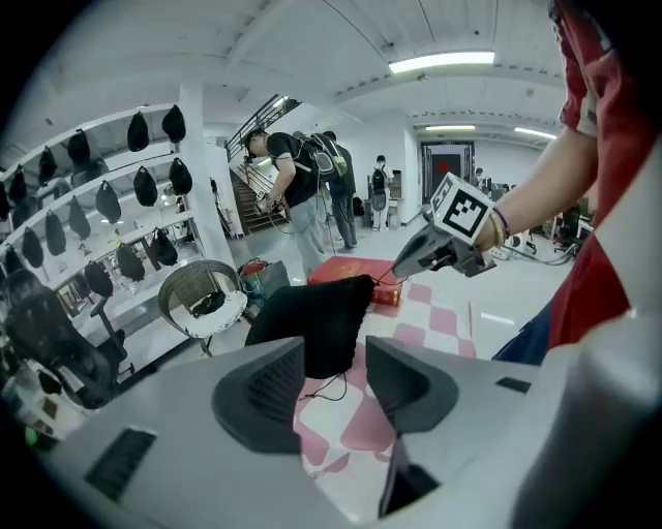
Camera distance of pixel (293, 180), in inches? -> It's about 38.8 in away.
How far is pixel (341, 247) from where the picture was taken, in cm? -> Estimated at 263.9 cm.
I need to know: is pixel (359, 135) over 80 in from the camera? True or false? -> true
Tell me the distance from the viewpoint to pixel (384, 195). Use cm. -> Around 287.7 cm.
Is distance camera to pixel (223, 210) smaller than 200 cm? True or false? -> false
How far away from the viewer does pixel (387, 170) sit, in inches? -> Close to 106.2 in.
